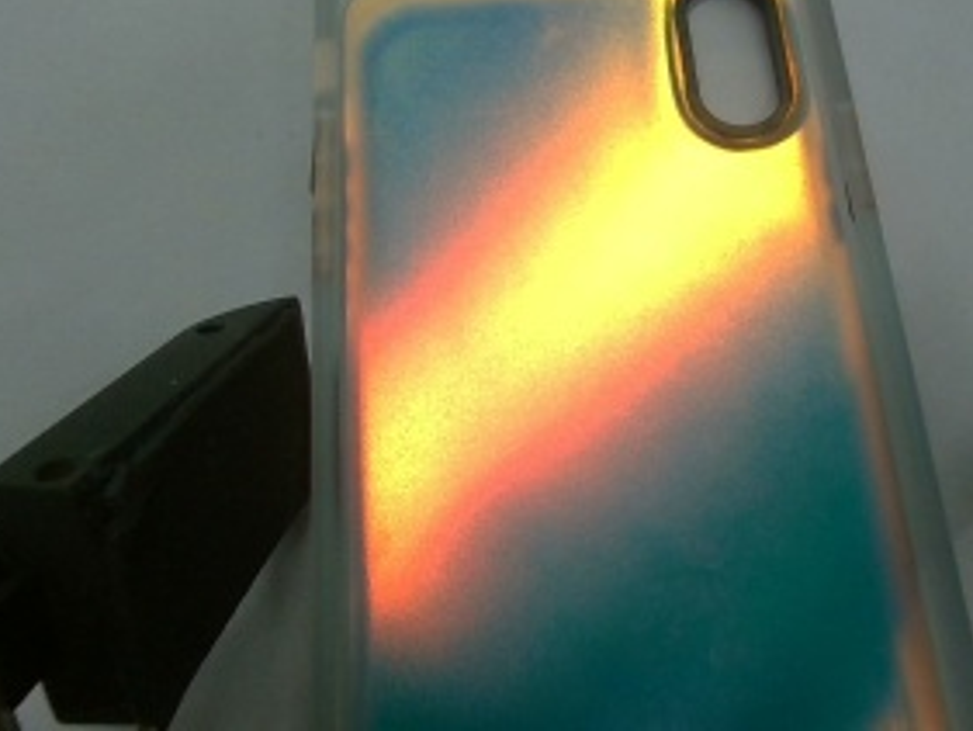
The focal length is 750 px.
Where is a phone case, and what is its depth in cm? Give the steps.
Position in the image: (638, 549)
Edge pixels: (318, 321), (896, 316)
Size in the image = sqrt((896 - 318)**2 + (321 - 316)**2) = 578 px
Actual size ~ 8.1 cm
Depth = focal length * actual size / size in the image = 750 * 8.1 / 578 = 10.5 cm
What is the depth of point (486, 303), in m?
0.105
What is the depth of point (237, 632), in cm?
8.1
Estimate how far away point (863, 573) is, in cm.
9.7
